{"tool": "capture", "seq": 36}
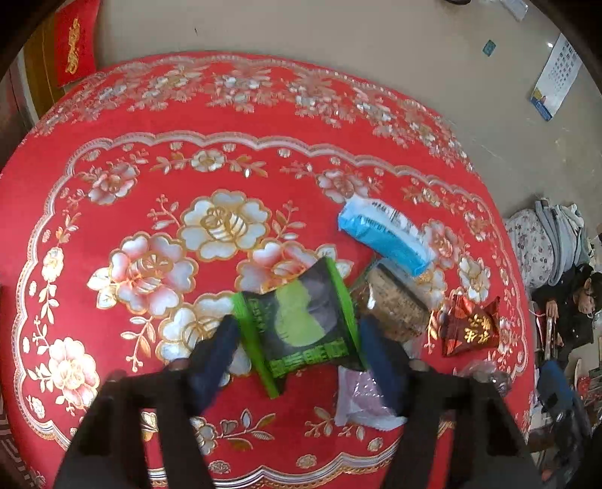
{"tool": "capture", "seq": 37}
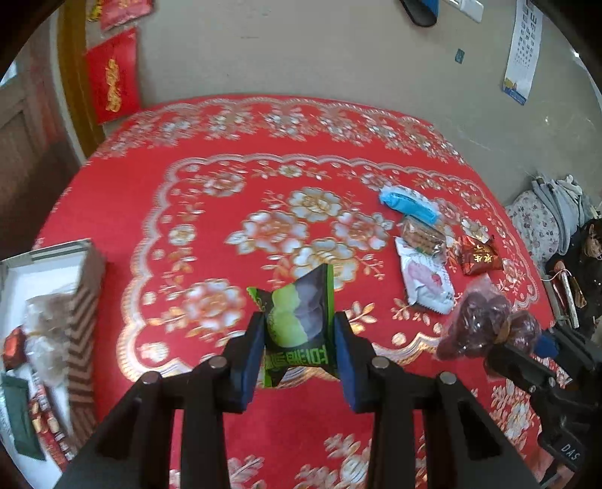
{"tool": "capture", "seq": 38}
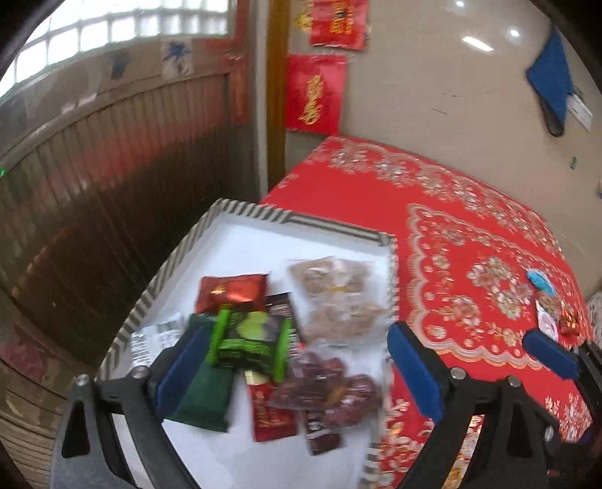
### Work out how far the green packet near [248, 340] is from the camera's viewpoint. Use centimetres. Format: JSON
{"result_cm": 15.9}

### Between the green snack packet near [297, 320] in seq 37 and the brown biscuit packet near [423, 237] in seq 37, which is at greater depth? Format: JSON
{"result": "brown biscuit packet"}

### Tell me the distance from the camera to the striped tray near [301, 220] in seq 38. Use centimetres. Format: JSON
{"result_cm": 27.2}

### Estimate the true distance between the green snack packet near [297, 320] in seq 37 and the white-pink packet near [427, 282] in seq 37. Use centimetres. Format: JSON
{"result_cm": 14.1}

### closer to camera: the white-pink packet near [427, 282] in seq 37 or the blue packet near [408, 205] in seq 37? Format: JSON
{"result": "white-pink packet"}

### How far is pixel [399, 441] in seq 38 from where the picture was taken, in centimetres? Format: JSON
{"result_cm": 13.6}

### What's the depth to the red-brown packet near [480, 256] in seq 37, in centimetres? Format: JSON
{"result_cm": 21.7}

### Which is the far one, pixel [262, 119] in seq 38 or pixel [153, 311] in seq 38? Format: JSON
{"result": "pixel [262, 119] in seq 38"}

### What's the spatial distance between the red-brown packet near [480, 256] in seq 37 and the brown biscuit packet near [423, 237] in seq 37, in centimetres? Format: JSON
{"result_cm": 9.9}

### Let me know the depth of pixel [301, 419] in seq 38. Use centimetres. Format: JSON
{"result_cm": 14.9}

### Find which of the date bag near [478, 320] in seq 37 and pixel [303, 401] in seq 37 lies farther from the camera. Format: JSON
{"result": "pixel [303, 401] in seq 37"}

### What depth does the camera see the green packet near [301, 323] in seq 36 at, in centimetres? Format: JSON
{"result_cm": 10.4}

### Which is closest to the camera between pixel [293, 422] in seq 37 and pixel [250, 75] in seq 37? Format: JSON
{"result": "pixel [293, 422] in seq 37"}

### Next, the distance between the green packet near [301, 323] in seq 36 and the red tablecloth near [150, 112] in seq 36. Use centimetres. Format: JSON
{"result_cm": 26.8}

